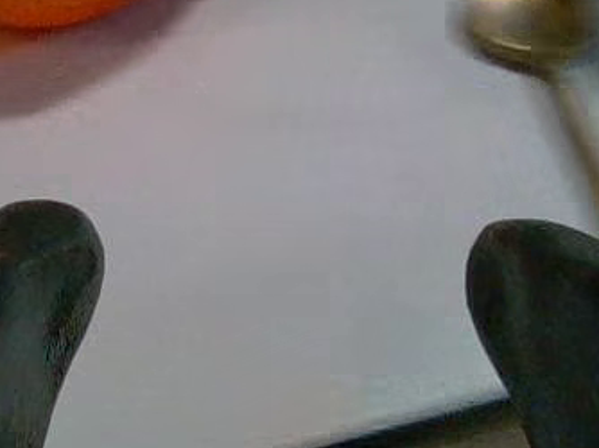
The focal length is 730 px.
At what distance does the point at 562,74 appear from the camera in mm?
270

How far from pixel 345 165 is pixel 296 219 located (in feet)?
0.094

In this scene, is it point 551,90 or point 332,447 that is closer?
point 332,447

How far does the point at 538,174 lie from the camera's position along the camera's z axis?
236mm

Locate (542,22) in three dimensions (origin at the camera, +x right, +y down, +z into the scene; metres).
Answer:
(0.094, -0.078, 0.287)

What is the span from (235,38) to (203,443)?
0.590 feet

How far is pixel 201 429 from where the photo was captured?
182mm

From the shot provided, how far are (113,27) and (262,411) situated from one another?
20.1cm

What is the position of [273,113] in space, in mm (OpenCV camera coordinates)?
(-10, -40, 265)

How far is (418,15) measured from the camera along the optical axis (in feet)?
0.996

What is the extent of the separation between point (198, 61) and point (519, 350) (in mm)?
223

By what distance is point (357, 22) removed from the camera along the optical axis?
0.993ft

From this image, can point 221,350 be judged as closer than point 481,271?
No

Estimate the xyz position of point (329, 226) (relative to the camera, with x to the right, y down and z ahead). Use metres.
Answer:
(0.009, 0.001, 0.226)

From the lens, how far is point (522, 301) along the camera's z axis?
0.092 metres

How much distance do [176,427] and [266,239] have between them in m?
0.065

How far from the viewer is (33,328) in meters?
0.076

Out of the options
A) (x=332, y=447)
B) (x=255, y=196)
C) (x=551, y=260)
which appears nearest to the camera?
(x=551, y=260)

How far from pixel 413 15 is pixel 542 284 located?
238 mm

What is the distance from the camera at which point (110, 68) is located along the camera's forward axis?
292mm

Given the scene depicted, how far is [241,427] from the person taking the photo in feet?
0.595

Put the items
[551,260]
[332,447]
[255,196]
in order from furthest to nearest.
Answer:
[255,196]
[332,447]
[551,260]

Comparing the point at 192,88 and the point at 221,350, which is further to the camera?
the point at 192,88
